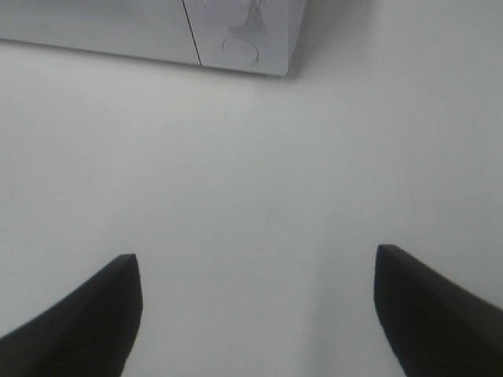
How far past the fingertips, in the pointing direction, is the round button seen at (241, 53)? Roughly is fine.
12 in
